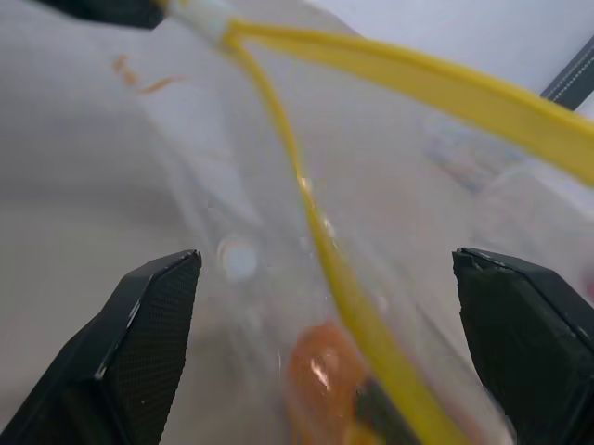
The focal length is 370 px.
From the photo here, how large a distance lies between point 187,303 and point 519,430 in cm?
7.6

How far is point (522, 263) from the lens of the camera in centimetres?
7.5

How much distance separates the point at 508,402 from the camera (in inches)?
2.72

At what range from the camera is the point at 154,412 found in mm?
69

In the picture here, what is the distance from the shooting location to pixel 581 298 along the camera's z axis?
6.5 cm

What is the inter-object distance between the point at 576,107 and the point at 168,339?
93.7cm

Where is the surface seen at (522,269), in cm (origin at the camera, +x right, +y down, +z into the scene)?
(4.6, 0.9, 7.2)

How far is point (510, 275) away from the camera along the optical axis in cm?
7.1

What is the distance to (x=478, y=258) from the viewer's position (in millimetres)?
85

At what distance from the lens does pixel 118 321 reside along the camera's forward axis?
0.208 ft

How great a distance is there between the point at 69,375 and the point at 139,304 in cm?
1.5

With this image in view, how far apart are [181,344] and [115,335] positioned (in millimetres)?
26

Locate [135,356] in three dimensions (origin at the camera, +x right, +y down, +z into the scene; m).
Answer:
(-0.027, 0.024, 0.064)

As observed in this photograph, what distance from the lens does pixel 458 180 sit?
0.376 meters

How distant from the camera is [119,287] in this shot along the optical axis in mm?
72

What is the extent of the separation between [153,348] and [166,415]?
0.016 metres

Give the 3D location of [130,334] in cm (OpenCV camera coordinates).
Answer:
(-2.8, 1.9, 6.3)
